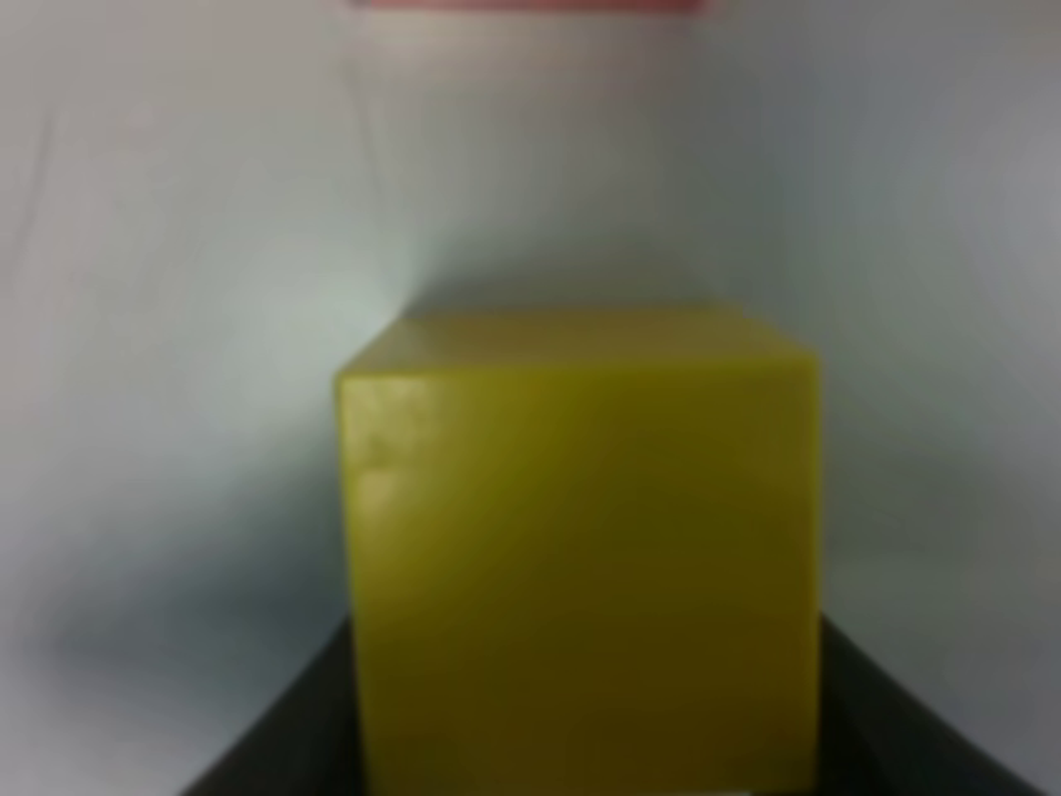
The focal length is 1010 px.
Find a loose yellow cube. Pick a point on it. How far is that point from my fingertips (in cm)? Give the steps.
Where the fingertips would meet: pixel (554, 650), depth ≈ 12.0 cm
Loose yellow cube: pixel (581, 548), depth ≈ 9.2 cm
Ahead = object depth - fingertip depth = 9.2 - 12.0 = -2.8 cm
Right of the fingertips ≈ 0.2 cm
Down from the fingertips ≈ -1.6 cm
Distance = sqrt(ahead^2 + right^2 + down^2) = sqrt((-2.8)^2 + 0.2^2 + (-1.6)^2) = 3.2 cm
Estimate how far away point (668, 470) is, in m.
0.09
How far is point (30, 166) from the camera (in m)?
0.12
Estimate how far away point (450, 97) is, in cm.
11.6
